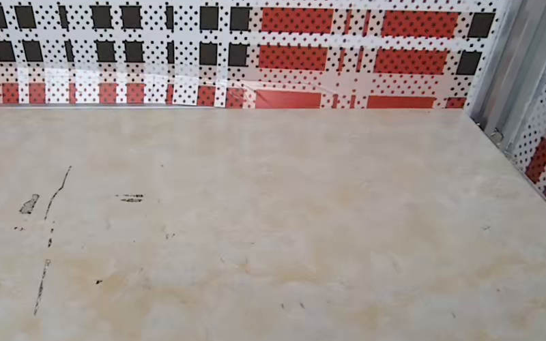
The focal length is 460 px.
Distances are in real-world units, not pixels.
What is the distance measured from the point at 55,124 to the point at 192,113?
0.14 metres

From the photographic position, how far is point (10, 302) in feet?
0.82

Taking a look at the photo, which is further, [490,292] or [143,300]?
[490,292]

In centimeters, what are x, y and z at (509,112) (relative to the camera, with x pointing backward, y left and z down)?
(-49.8, -21.5, -4.8)

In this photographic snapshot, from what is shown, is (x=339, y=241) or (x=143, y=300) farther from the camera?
(x=339, y=241)

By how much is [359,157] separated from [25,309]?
305mm

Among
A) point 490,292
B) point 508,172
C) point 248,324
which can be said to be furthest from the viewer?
point 508,172

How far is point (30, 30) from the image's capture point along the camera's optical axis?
0.45m

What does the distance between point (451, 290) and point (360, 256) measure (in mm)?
56

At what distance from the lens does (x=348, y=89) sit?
0.51 meters

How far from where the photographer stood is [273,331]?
0.27 m

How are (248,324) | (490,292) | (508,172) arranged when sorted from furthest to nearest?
1. (508,172)
2. (490,292)
3. (248,324)

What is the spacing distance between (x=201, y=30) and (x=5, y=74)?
0.22 metres

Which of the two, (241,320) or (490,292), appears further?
(490,292)

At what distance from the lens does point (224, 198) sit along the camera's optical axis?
1.196 ft

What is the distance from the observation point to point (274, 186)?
387 mm

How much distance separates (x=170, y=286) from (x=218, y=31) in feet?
0.91

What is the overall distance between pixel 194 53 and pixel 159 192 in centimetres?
17.7

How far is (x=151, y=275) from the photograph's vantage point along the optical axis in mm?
287

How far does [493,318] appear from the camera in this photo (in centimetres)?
29.8

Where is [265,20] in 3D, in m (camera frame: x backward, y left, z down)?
(-0.473, 0.012, -0.136)

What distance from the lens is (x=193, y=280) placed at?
11.34 inches

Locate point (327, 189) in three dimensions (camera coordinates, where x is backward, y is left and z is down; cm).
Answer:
(-39.2, -4.0, 1.6)
